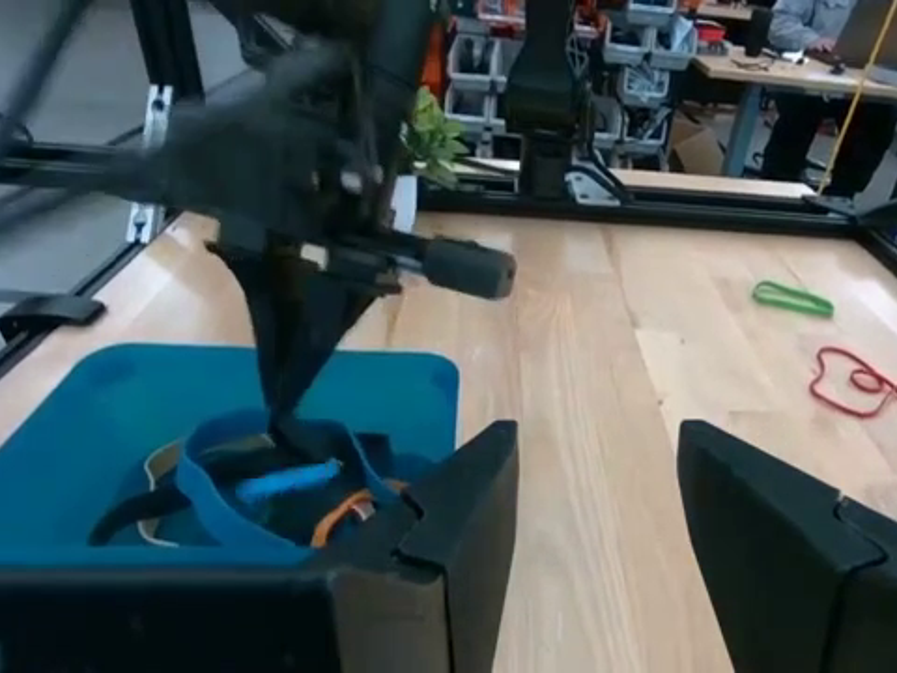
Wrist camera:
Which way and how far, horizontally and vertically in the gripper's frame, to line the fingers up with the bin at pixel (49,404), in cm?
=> left by 22.8 centimetres / down by 6.5 centimetres
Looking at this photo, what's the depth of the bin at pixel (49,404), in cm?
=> 26.7 centimetres
